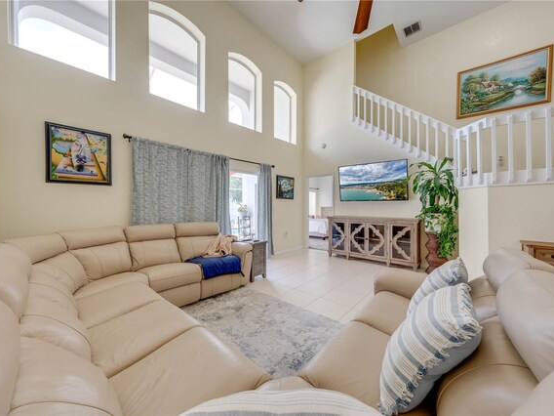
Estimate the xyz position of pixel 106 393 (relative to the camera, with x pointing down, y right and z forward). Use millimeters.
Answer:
(651, -596, 790)

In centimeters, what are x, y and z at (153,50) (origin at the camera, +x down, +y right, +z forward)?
(-305, -238, 431)

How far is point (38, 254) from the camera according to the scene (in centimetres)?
191

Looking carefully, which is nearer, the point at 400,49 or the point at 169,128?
the point at 169,128

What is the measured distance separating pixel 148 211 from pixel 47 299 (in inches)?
75.7

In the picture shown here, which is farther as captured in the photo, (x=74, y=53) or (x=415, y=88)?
(x=415, y=88)

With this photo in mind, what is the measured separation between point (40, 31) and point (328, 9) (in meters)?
4.32

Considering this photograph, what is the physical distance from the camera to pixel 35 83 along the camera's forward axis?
2.41m

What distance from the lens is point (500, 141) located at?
373 centimetres

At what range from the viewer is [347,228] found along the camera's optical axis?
4.56 meters

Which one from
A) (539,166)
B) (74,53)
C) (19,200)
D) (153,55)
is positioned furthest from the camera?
(153,55)

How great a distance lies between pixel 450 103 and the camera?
428cm

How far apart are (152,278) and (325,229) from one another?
5358mm

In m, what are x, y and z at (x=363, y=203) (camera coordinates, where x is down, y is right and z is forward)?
(-0.10, 1.96, 4.81)

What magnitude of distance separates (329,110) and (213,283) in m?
4.66

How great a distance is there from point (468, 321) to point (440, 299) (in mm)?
190

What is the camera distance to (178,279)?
8.12ft

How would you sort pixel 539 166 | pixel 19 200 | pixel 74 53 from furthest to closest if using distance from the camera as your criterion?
pixel 539 166
pixel 74 53
pixel 19 200

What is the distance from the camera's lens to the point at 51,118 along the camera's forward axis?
2.50 m

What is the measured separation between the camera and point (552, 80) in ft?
11.1

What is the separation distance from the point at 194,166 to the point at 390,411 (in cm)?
363

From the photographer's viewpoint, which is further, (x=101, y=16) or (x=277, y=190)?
(x=277, y=190)

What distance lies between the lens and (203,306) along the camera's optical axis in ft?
8.53
